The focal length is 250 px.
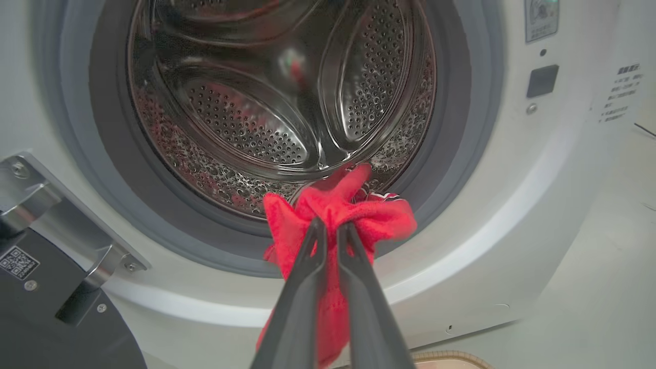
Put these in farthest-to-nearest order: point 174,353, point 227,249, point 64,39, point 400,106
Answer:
point 400,106
point 174,353
point 227,249
point 64,39

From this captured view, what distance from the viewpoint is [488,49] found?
163 millimetres

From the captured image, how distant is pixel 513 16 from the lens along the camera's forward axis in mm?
154

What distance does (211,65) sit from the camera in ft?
1.41

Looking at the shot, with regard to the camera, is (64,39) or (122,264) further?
(122,264)

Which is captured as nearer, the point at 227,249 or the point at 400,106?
the point at 227,249

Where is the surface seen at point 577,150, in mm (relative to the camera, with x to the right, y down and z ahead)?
(225, -40, 216)

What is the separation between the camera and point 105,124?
0.574 ft

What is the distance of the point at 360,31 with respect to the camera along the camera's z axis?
425 millimetres

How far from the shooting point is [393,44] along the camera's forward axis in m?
0.44

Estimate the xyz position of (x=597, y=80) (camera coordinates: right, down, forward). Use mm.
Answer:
(199, -85, 174)

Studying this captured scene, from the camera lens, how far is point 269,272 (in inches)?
11.21

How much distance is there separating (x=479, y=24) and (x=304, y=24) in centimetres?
32.4

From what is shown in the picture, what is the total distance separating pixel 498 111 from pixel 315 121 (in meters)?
0.36

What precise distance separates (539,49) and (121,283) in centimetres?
41.5

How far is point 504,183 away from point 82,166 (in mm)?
354

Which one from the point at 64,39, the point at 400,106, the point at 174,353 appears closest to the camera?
the point at 64,39

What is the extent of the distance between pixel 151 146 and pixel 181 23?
0.866ft

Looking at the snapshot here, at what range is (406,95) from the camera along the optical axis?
476 mm

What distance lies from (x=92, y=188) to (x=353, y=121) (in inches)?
17.26

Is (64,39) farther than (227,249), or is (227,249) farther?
(227,249)

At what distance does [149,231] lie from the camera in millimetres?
222

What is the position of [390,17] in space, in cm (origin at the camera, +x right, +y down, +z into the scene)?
(10.6, -30.3, 41.6)
